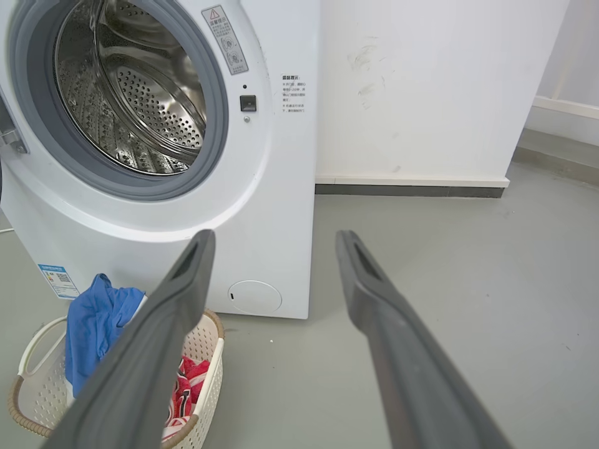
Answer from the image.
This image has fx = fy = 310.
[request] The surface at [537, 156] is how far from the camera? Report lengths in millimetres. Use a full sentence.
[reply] Seen from the camera, the surface at [537, 156] lies at a depth of 1375 mm.
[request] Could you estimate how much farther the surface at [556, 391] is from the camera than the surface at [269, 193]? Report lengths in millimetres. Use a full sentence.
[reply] How much farther the surface at [556, 391] is than the surface at [269, 193] from the camera: 110 mm.
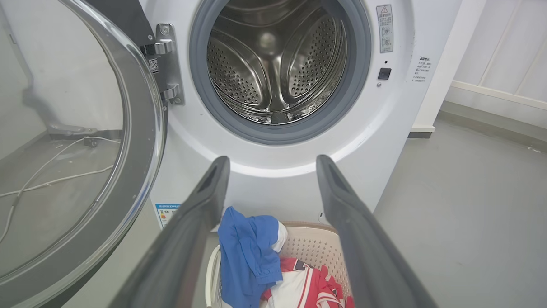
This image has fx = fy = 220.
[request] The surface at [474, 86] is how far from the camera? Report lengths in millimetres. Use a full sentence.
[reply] Seen from the camera, the surface at [474, 86] lies at a depth of 1509 mm.
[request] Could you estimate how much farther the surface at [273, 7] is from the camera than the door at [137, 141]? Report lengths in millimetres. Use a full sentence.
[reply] How much farther the surface at [273, 7] is than the door at [137, 141] from the camera: 353 mm.
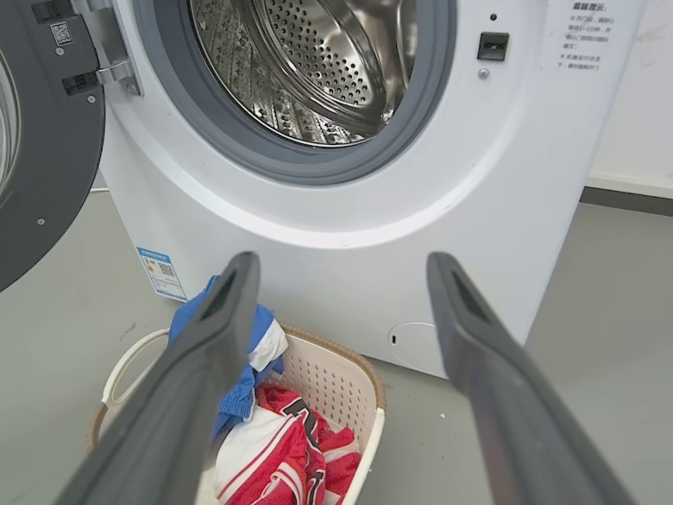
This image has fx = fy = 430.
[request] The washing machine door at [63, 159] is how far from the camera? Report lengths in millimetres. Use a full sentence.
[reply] Seen from the camera, the washing machine door at [63, 159] lies at a depth of 472 mm.
